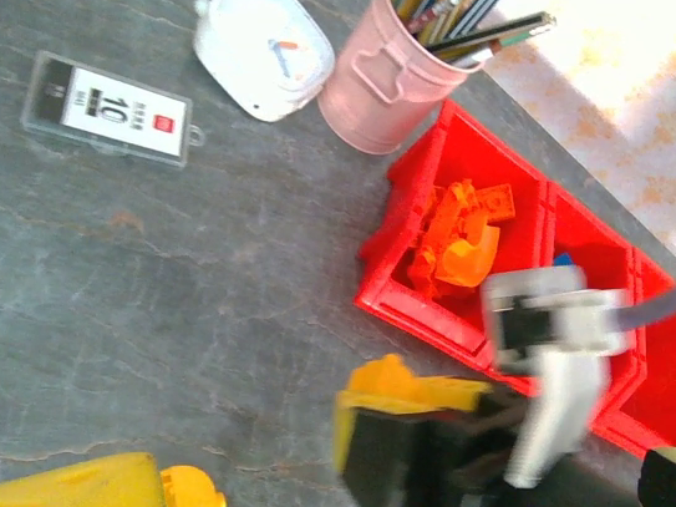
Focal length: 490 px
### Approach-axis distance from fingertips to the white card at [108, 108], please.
25.5 cm.

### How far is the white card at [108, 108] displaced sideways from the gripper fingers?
18.3 cm to the left.

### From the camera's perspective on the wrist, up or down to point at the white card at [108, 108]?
Up.

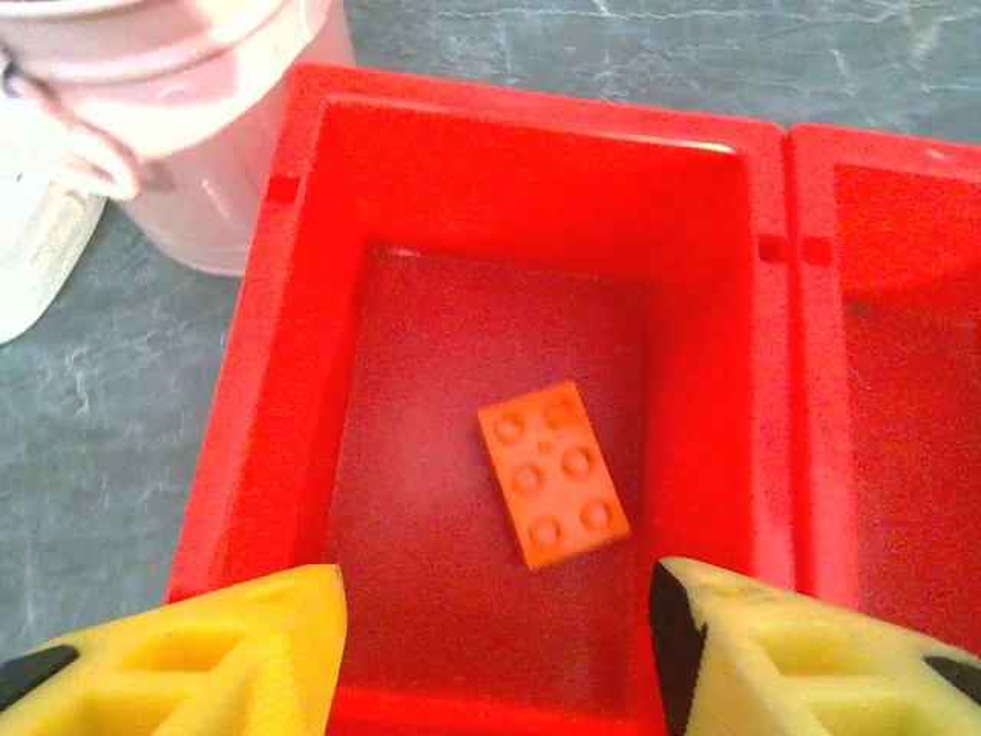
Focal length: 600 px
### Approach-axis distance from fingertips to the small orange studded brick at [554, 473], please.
7.7 cm.

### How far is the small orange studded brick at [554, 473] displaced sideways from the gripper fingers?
1.8 cm to the right.

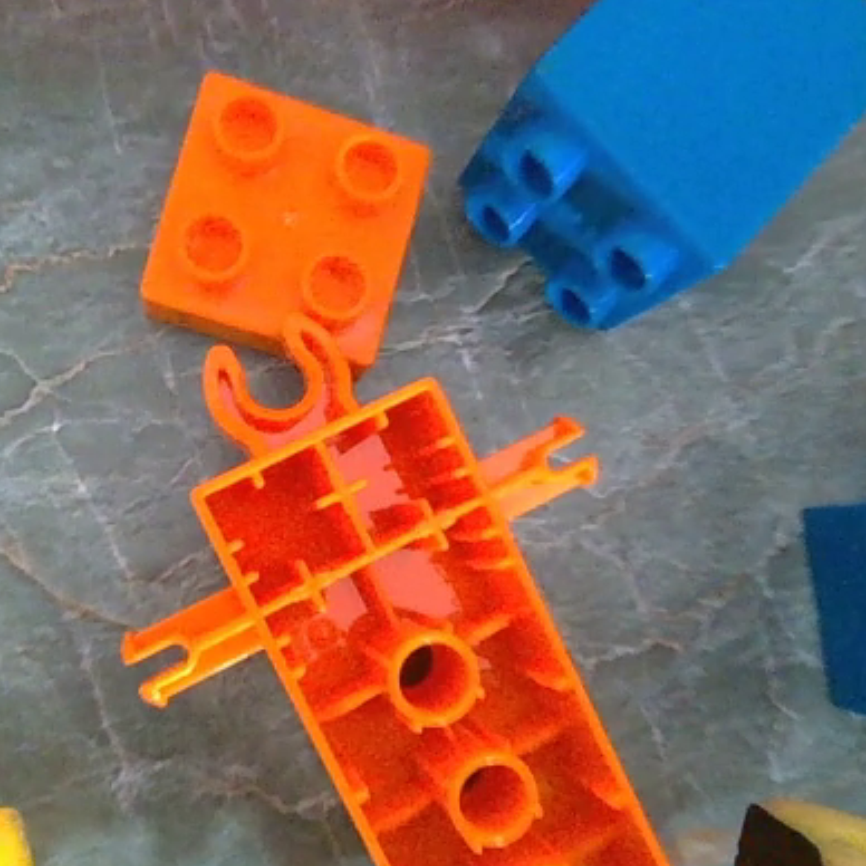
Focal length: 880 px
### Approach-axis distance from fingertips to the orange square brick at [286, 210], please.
5.1 cm.

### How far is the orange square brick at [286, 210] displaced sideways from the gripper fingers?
1.2 cm to the left.

